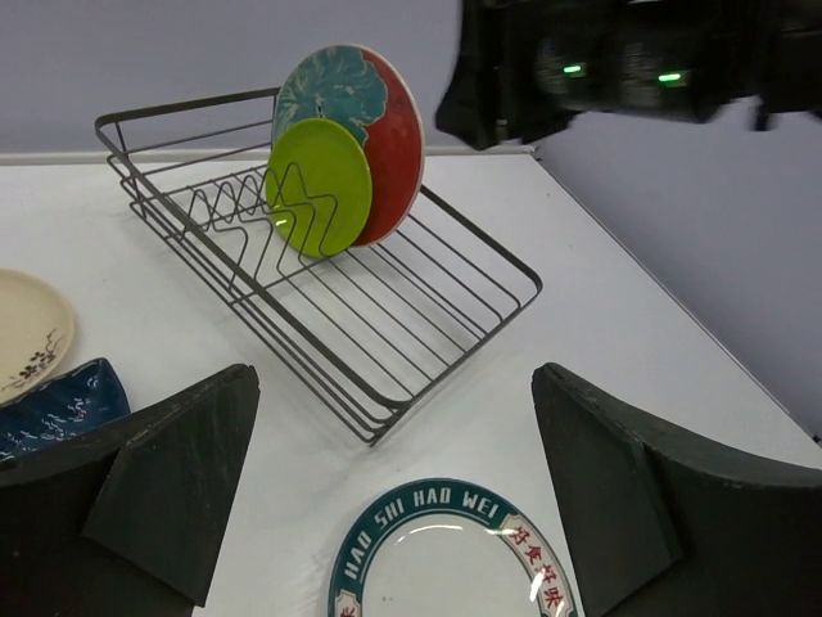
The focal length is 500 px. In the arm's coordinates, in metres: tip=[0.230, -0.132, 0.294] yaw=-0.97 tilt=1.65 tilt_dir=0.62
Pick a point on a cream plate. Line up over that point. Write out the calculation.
Cream plate: pixel (35, 315)
Where the gripper would land: (280, 611)
Error right in the picture ≈ -0.249 m
Error up in the picture ≈ 0.207 m
Picture right, in the arm's axes = (cos(yaw), sin(yaw)) = (cos(-0.97), sin(-0.97)) = (0.565, -0.825)
Picture up, in the arm's axes = (-sin(yaw), cos(yaw)) = (0.825, 0.565)
Move = error right × picture right + error up × picture up = -0.249 × (0.565, -0.825) + 0.207 × (0.825, 0.565) = (0.030, 0.322) m
New position = tip + move = (0.230, -0.132) + (0.030, 0.322) = (0.260, 0.190) m
Distance to move = √(0.030² + 0.322²) = 0.323 m
Lined up before the move (within 0.02 m)? 0.323 ≥ 0.02, so no
